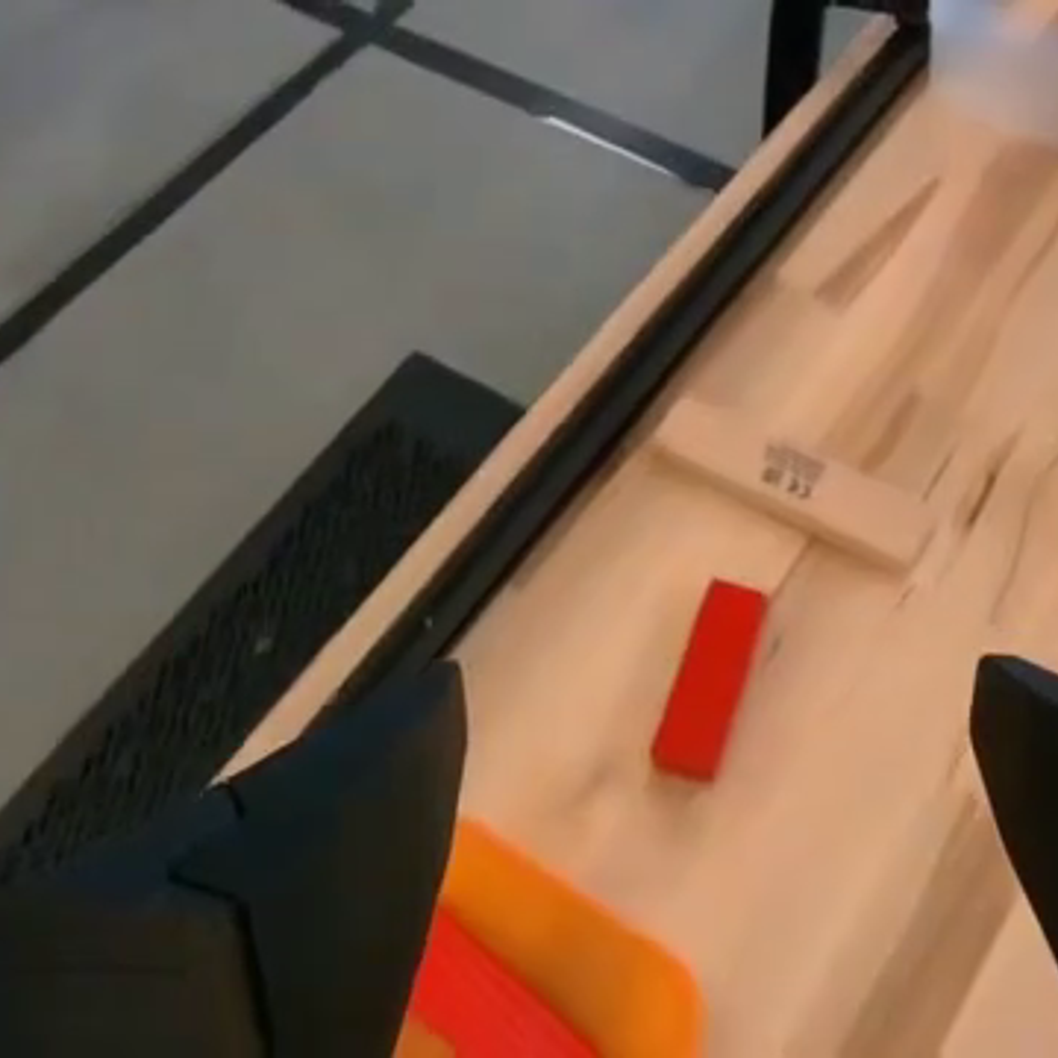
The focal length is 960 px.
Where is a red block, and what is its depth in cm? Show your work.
Location: (706, 677)
Opposite edges: (678, 778), (742, 586)
Apparent size = sqrt((742 - 678)^2 + (778 - 586)^2) = 202 px
Real size ≈ 7.9 cm
Distance = focal length * real size / apparent size = 960 * 7.9 / 202 = 37.5 cm
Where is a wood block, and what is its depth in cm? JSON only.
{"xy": [792, 489], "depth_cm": 39.9}
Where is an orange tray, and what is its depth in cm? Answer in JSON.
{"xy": [559, 956], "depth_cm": 31.5}
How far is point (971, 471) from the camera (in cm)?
41.2
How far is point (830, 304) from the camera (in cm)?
46.0
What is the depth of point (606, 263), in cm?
160.6
